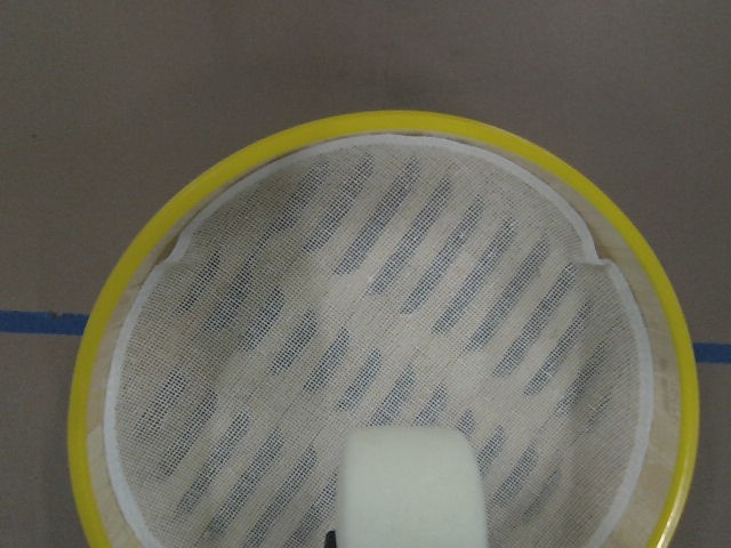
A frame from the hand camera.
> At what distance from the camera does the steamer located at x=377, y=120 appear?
~6.8 inches.
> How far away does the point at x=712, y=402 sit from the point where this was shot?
~9.9 inches.
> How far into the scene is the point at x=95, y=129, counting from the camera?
~8.8 inches.
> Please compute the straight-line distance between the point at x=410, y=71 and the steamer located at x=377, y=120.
~2.8 inches.
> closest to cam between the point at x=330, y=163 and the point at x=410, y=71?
The point at x=330, y=163.
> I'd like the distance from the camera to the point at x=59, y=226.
~9.0 inches.
